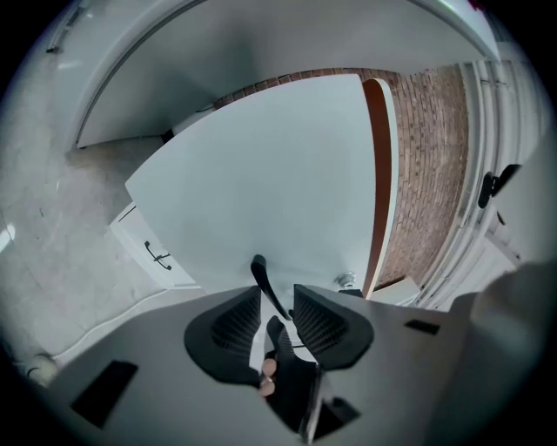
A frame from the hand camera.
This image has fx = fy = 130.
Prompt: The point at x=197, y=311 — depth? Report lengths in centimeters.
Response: Approx. 6.0 cm.

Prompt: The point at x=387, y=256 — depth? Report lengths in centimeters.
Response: Approx. 108.5 cm.

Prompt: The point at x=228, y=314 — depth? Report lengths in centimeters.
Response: Approx. 6.7 cm.

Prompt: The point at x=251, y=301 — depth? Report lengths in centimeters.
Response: Approx. 9.1 cm.

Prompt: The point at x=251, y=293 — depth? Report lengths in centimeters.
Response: Approx. 9.4 cm.

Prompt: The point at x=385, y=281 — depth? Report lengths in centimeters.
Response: Approx. 133.1 cm.

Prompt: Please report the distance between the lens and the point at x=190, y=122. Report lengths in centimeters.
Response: Approx. 52.9 cm.

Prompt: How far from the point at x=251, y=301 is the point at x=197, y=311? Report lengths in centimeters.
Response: Approx. 4.2 cm.

